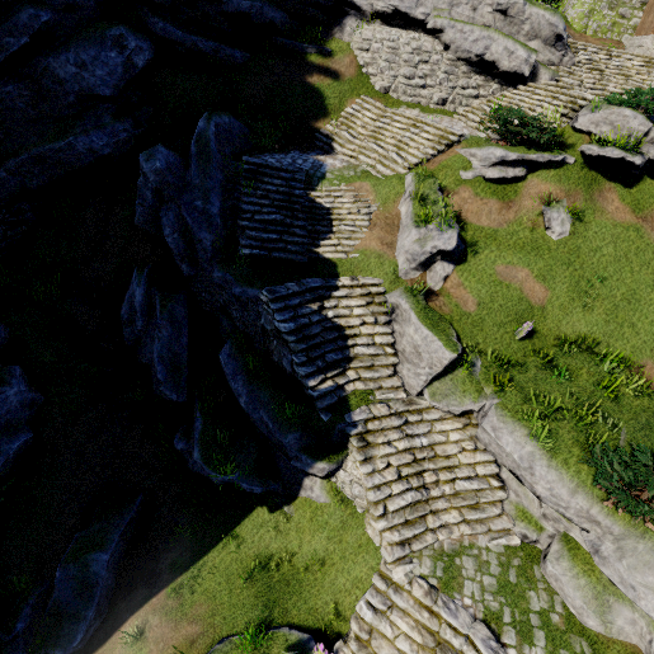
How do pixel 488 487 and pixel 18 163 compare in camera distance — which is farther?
pixel 18 163

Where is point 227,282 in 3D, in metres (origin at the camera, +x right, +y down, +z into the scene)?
(-2.96, -1.36, 12.24)

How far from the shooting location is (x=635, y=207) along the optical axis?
45.6ft

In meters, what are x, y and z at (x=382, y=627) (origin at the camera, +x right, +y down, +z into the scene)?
(1.25, 6.66, 9.17)

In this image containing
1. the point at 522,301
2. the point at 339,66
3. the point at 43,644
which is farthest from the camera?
the point at 339,66

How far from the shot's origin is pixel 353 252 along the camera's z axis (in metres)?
13.5

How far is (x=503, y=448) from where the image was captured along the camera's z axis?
1039cm

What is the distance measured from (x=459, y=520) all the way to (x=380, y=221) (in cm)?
947

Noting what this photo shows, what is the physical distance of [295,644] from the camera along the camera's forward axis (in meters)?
9.39

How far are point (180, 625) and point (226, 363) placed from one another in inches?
260

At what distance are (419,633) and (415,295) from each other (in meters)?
8.63

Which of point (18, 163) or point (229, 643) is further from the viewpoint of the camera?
point (18, 163)

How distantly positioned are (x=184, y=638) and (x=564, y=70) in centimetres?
2521

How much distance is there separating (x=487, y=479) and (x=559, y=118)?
11894mm

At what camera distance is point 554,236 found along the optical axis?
13.6 meters

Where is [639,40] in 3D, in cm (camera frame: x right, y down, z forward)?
(1590, -1464, 1987)

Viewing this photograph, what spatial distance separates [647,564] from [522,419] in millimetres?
3598

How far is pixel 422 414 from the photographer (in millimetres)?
11645

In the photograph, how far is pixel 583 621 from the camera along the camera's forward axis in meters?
9.16

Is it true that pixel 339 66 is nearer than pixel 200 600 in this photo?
No

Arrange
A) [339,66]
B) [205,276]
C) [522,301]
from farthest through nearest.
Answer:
[339,66] > [205,276] > [522,301]

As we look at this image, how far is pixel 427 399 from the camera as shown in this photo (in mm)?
11645

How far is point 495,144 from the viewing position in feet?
47.2
